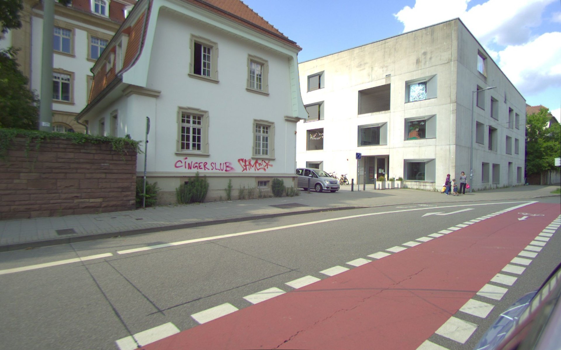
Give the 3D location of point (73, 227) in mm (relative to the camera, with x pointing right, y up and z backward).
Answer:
(-5112, -1366, -7290)

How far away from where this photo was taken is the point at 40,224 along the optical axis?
7545 millimetres

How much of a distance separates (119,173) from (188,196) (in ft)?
9.11

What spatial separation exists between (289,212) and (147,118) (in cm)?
612

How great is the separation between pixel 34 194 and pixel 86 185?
1276 millimetres

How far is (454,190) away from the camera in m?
23.2

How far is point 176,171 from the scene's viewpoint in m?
11.9

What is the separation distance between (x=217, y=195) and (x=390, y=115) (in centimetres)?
2051

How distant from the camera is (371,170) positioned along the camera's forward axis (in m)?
31.8

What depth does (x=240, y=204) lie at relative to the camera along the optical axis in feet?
39.5

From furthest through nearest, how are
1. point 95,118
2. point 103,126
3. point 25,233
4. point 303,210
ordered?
point 95,118, point 103,126, point 303,210, point 25,233

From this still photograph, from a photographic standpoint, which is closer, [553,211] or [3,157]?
[3,157]

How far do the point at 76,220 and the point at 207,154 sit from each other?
572 centimetres

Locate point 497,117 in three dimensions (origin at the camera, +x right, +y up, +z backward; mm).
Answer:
(23734, 5581, -31143)

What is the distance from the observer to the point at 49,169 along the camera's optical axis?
28.0 ft

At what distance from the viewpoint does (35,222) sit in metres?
7.73

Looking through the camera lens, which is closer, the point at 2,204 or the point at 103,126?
the point at 2,204

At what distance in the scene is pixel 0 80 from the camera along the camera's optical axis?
10.9 meters

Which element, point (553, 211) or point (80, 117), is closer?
point (553, 211)

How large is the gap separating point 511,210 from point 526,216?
1.92 meters

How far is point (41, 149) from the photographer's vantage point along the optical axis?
8.39 m

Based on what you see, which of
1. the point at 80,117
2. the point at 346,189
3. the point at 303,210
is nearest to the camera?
the point at 303,210

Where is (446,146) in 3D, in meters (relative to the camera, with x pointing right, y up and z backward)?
(13.86, 1.96, -23.65)
